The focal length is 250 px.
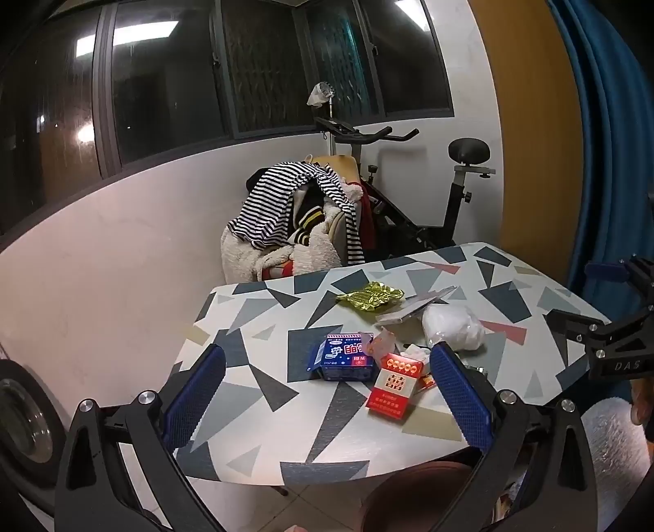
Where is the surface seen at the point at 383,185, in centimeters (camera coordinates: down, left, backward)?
(-56.2, -37.7, -153.9)

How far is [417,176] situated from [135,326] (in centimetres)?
170.1

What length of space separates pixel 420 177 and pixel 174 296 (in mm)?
1479

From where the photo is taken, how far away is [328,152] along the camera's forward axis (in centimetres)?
164.9

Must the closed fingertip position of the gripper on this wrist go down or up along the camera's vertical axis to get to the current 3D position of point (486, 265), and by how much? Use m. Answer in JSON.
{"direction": "up", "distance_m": 0.054}

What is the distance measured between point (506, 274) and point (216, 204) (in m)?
1.219

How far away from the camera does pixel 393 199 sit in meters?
1.534

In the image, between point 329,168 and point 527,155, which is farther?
point 329,168

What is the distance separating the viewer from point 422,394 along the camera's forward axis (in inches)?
13.08

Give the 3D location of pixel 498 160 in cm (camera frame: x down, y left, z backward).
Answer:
(-58.7, -91.7, -99.9)

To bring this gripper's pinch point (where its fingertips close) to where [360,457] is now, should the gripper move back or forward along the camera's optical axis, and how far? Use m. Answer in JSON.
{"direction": "forward", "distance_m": 0.133}

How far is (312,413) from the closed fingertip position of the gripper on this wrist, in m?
0.278

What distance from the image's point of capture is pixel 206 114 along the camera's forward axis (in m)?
1.116

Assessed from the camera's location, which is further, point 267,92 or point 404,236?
point 267,92

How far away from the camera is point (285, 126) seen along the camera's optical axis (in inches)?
61.86

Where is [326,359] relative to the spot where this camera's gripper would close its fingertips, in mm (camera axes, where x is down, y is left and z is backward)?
(106, -3, -258)

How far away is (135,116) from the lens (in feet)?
2.627

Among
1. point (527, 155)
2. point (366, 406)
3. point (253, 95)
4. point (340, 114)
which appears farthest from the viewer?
point (340, 114)

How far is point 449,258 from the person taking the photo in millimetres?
697

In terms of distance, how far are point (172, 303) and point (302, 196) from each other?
77.4 centimetres

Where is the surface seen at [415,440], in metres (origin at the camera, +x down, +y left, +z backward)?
(0.226, -0.122, -0.268)

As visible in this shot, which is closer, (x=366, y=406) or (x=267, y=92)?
(x=366, y=406)

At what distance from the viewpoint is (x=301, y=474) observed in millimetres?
251

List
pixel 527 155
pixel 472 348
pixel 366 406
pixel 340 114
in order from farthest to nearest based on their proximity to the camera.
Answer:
pixel 340 114 > pixel 527 155 > pixel 472 348 > pixel 366 406

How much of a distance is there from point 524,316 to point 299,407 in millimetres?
482

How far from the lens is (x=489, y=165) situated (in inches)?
41.08

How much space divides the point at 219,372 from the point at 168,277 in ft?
3.664
